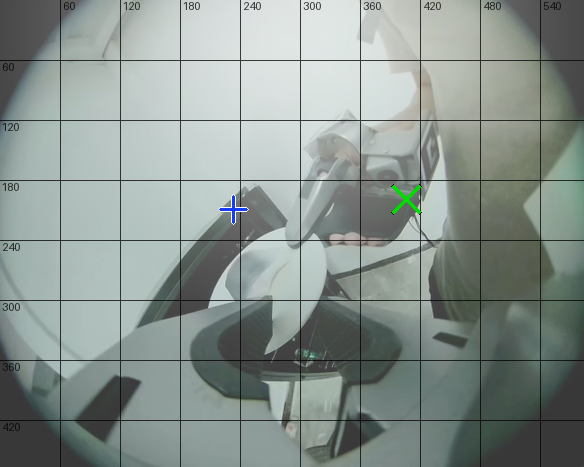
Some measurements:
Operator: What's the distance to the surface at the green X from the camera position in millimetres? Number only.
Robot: 106
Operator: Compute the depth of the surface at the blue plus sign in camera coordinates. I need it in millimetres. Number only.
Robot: 313
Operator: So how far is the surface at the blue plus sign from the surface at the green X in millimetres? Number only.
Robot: 326
